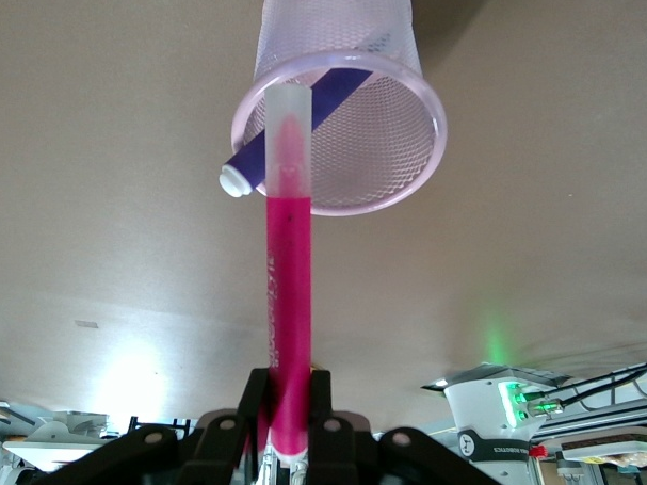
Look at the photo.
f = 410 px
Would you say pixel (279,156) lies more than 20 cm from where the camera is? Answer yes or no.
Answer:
No.
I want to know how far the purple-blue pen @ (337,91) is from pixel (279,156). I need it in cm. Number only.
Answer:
6.4
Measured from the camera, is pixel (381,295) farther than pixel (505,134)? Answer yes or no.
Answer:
Yes.
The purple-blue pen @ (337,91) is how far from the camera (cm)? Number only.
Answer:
17.6
